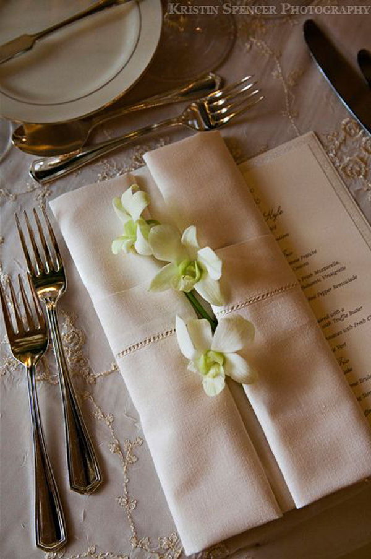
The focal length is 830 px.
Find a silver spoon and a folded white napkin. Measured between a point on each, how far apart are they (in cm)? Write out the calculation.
Silver spoon: at (84, 126), depth ≈ 63.5 cm
Folded white napkin: at (165, 384), depth ≈ 53.8 cm
Gap across the image ≈ 19.5 cm
Depth gap = 63.5 - 53.8 = 9.7 cm
Distance = sqrt(gap across the image^2 + depth gap^2) = sqrt(19.5^2 + 9.7^2) = 21.8 cm
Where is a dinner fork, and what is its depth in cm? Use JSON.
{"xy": [50, 296], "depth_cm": 59.1}
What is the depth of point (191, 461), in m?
0.524
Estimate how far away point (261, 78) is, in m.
0.650
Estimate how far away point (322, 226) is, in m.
0.595
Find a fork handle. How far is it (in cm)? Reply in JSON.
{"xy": [73, 421], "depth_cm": 55.7}
